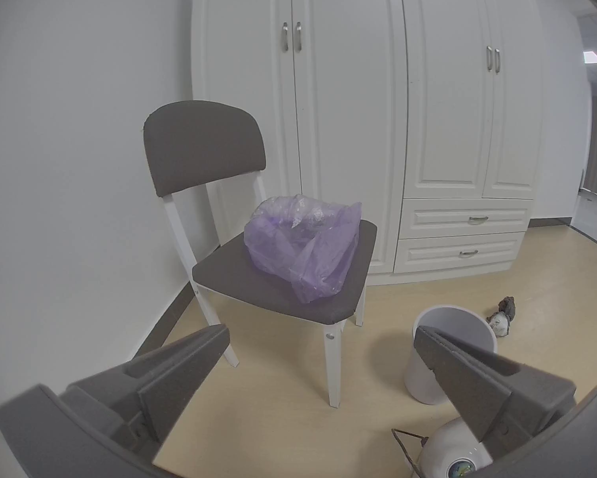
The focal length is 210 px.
In the real scene, the spot at (x=416, y=246) and the spot at (x=280, y=163) are separated by 68 centimetres, point to point.
The spot at (x=396, y=199) sits 74 centimetres from the camera.
Going straight from the spot at (x=396, y=199) to the spot at (x=342, y=305) covers 60 centimetres.
The spot at (x=442, y=164) has a depth from the camera of 65 centimetres.
The estimated depth of the spot at (x=342, y=305) from the camera is 30 centimetres.
The actual distance between the spot at (x=442, y=164) and the spot at (x=328, y=120) is close to 47 centimetres.
